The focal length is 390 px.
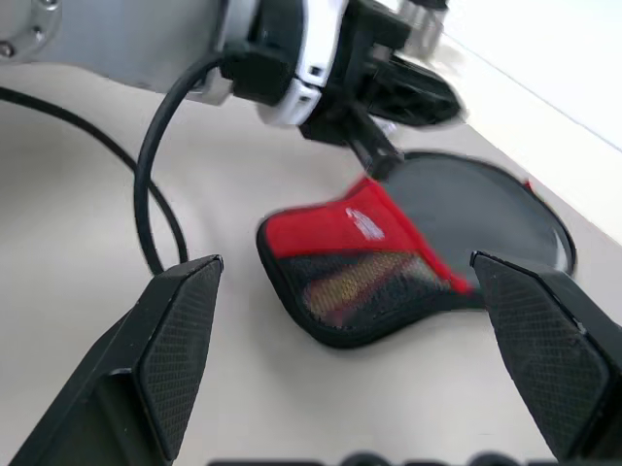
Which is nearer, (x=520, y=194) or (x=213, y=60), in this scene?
(x=213, y=60)

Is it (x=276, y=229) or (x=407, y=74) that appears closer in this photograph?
(x=407, y=74)

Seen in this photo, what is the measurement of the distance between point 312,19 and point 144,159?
8.7 cm

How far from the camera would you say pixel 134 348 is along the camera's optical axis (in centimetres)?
6.2

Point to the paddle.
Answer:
(354, 275)

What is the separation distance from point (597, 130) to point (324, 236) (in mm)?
477

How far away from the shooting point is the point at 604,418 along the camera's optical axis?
0.06 metres

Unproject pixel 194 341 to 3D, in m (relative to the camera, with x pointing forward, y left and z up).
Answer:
(0.082, 0.024, -0.023)

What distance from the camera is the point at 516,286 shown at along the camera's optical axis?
0.275 feet

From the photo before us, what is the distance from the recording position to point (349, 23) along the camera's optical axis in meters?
0.16

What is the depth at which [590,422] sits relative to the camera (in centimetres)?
6.2

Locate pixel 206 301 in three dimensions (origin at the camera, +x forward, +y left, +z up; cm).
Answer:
(9.1, 2.4, -1.6)

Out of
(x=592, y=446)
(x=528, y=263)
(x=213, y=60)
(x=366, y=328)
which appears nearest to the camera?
(x=592, y=446)

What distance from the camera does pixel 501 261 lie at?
0.09 m

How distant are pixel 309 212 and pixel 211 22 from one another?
17.1 cm

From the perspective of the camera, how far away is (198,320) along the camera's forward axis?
0.09 meters

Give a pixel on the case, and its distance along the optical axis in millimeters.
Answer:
(389, 258), 290 millimeters

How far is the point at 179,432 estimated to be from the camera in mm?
74

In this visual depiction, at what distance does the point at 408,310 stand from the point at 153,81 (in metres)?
0.20
